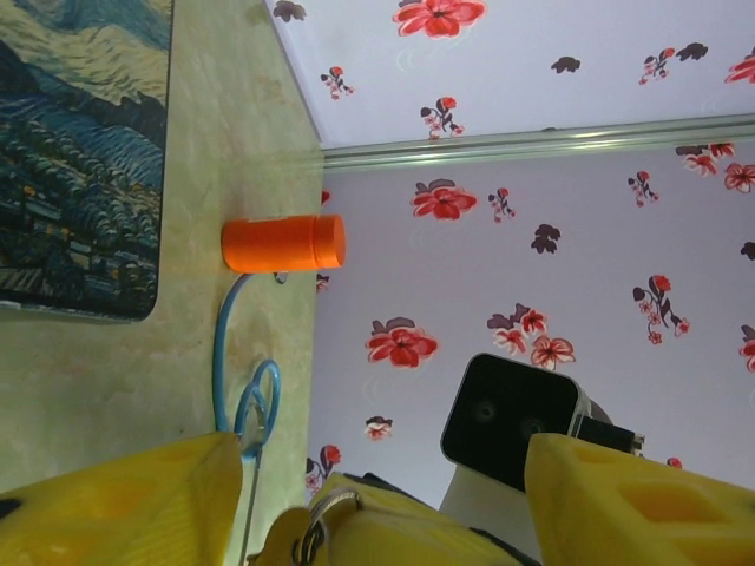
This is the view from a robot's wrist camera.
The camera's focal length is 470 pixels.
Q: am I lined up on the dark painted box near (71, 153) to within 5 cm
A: No.
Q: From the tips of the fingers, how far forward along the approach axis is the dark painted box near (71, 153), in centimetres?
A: I'd say 7.9 cm.
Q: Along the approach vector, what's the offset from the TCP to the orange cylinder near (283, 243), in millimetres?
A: Around 317 mm to go.
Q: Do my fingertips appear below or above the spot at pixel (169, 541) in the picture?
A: The fingertips appear above the spot at pixel (169, 541) in the picture.
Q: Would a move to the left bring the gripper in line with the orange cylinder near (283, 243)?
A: Yes.
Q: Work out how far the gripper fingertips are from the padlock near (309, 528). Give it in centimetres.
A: 2.4 cm in a straight line.
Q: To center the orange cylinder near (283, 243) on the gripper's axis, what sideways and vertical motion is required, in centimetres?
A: It's 9.3 cm to the left and 10.3 cm down.
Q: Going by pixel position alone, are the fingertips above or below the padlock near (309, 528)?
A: In the shot, the fingertips are above the padlock near (309, 528).
